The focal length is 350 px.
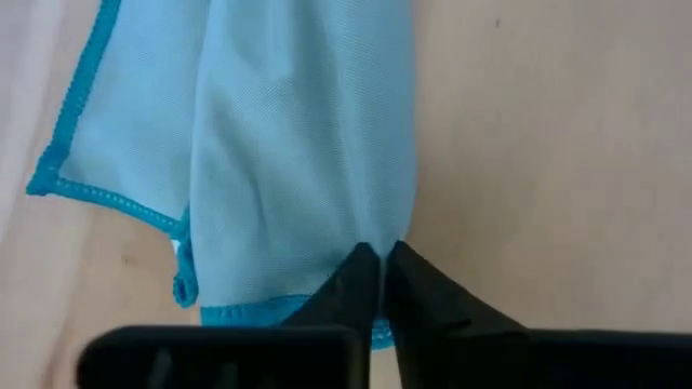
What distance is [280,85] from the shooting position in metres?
0.11

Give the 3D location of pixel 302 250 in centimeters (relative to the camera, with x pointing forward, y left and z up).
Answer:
(11.6, 1.5, -1.7)

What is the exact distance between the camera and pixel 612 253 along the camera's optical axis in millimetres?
106

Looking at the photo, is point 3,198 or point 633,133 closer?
point 633,133

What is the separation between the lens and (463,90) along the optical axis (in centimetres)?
11.0

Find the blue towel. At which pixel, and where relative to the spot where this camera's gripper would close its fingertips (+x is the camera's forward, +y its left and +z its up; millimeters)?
(292,141), offset (4, 28, 38)

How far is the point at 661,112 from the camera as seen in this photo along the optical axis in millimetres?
102

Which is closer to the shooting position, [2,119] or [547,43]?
[547,43]

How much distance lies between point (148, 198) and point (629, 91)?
0.528 feet

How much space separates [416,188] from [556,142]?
45mm

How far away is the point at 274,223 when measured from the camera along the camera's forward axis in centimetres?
11.7

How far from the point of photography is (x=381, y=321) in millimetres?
103

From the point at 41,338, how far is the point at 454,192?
165mm

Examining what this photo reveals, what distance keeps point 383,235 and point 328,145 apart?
0.03 meters

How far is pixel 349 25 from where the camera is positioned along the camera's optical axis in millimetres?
110

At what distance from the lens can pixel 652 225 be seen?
4.08 inches

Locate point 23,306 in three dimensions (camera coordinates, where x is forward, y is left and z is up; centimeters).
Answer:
(13.6, 12.7, -4.2)

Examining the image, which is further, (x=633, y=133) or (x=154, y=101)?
(x=154, y=101)
